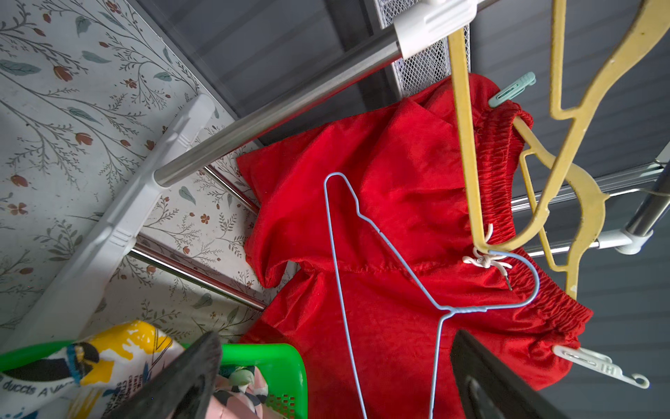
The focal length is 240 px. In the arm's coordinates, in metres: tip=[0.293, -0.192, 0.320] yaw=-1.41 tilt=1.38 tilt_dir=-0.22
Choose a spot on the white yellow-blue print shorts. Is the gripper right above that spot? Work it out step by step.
White yellow-blue print shorts: at (119, 348)
Going straight down, the gripper lands at: (109, 368)
Offset right in the picture ≈ 0.001 m
Offset up in the picture ≈ 0.011 m
Picture right, in the arm's axes = (cos(yaw), sin(yaw)) = (cos(-1.41), sin(-1.41)) = (0.160, -0.987)
Picture up, in the arm's axes = (-sin(yaw), cos(yaw)) = (0.987, 0.160)
Move = offset right × picture right + offset up × picture up = 0.001 × (0.160, -0.987) + 0.011 × (0.987, 0.160) = (0.011, 0.001) m
New position = tip + move = (0.293, -0.192) + (0.011, 0.001) = (0.304, -0.191) m
Length of the move = √(0.011² + 0.001²) = 0.011 m
Lined up (within 0.02 m)? 0.011 < 0.02, so yes
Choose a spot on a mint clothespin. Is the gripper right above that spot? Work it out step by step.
Mint clothespin: at (513, 90)
Going straight down, the gripper lands at: (109, 368)
Offset right in the picture ≈ 0.148 m
Offset up in the picture ≈ 0.291 m
Picture right, in the arm's axes = (cos(yaw), sin(yaw)) = (cos(-1.41), sin(-1.41)) = (0.160, -0.987)
Picture up, in the arm's axes = (-sin(yaw), cos(yaw)) = (0.987, 0.160)
Move = offset right × picture right + offset up × picture up = 0.148 × (0.160, -0.987) + 0.291 × (0.987, 0.160) = (0.311, -0.100) m
New position = tip + move = (0.293, -0.192) + (0.311, -0.100) = (0.604, -0.292) m
Length of the move = √(0.311² + (-0.100)²) = 0.327 m
Lined up (within 0.02 m)? 0.327 ≥ 0.02, so no
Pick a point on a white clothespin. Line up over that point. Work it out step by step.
White clothespin: at (598, 366)
Going straight down, the gripper lands at: (109, 368)
Offset right in the picture ≈ 0.330 m
Offset up in the picture ≈ 0.017 m
Picture right, in the arm's axes = (cos(yaw), sin(yaw)) = (cos(-1.41), sin(-1.41)) = (0.160, -0.987)
Picture up, in the arm's axes = (-sin(yaw), cos(yaw)) = (0.987, 0.160)
Move = offset right × picture right + offset up × picture up = 0.330 × (0.160, -0.987) + 0.017 × (0.987, 0.160) = (0.070, -0.323) m
New position = tip + move = (0.293, -0.192) + (0.070, -0.323) = (0.363, -0.515) m
Length of the move = √(0.070² + (-0.323)²) = 0.330 m
Already lined up (within 0.02 m)? 0.330 ≥ 0.02, so no
